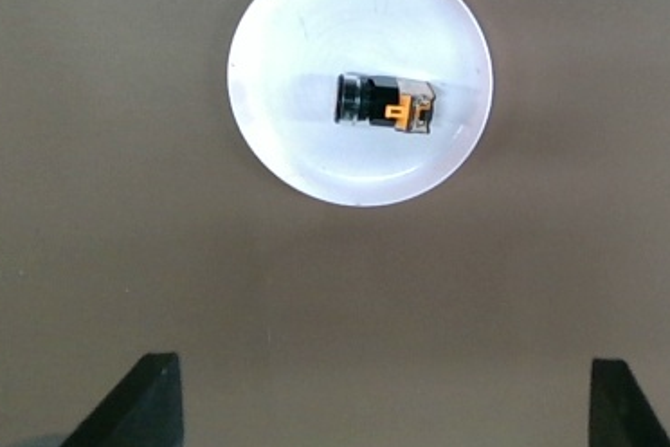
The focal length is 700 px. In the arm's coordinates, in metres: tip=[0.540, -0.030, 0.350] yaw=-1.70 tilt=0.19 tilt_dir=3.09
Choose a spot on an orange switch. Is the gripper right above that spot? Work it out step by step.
Orange switch: pixel (386, 103)
Spot straight below the gripper: (409, 57)
Gap right in the picture ≈ -0.016 m
Gap up in the picture ≈ -0.024 m
Picture right, in the arm's axes = (cos(yaw), sin(yaw)) = (cos(-1.70), sin(-1.70)) = (-0.129, -0.992)
Picture up, in the arm's axes = (-sin(yaw), cos(yaw)) = (0.992, -0.129)
Move = gap right * picture right + gap up * picture up = -0.016 * (-0.129, -0.992) + (-0.024) * (0.992, -0.129) = (-0.022, 0.019) m
New position = tip + move = (0.540, -0.030) + (-0.022, 0.019) = (0.518, -0.011) m
Distance to move = sqrt((-0.022)^2 + 0.019^2) = 0.029 m
Lined up (within 0.02 m)? 0.029 >= 0.02, so no
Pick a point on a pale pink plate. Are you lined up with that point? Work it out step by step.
Pale pink plate: pixel (310, 31)
Spot straight below the gripper: (409, 57)
Gap right in the picture ≈ -0.069 m
Gap up in the picture ≈ 0.020 m
Picture right, in the arm's axes = (cos(yaw), sin(yaw)) = (cos(-1.70), sin(-1.70)) = (-0.129, -0.992)
Picture up, in the arm's axes = (-sin(yaw), cos(yaw)) = (0.992, -0.129)
Move = gap right * picture right + gap up * picture up = -0.069 * (-0.129, -0.992) + 0.020 * (0.992, -0.129) = (0.029, 0.066) m
New position = tip + move = (0.540, -0.030) + (0.029, 0.066) = (0.569, 0.036) m
Distance to move = sqrt(0.029^2 + 0.066^2) = 0.072 m
Lined up (within 0.02 m)? 0.072 >= 0.02, so no
